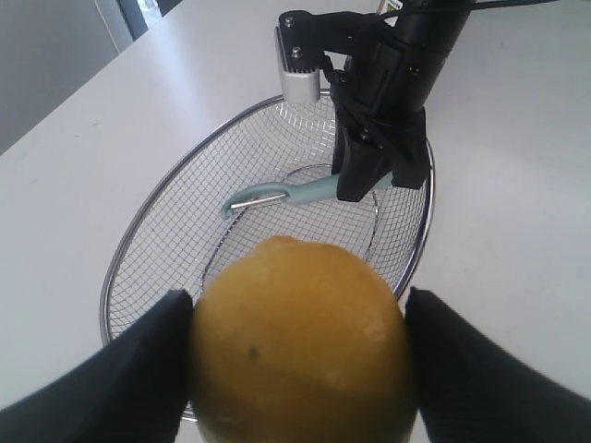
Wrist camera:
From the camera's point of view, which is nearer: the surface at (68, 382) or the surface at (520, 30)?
surface at (68, 382)
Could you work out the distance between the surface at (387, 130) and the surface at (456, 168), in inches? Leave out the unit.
6.8
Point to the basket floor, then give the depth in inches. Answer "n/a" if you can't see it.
(184, 231), 15.9 inches
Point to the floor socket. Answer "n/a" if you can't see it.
n/a
